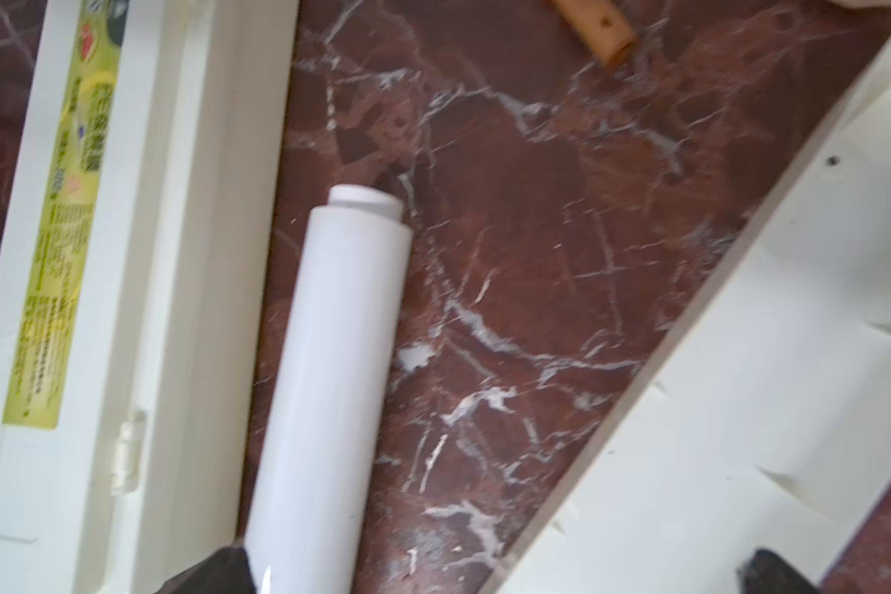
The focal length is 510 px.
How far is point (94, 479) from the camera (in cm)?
21.9
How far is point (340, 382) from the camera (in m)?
0.253
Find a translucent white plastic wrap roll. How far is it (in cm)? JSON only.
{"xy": [308, 504], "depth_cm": 24.7}
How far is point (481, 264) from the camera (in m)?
0.292
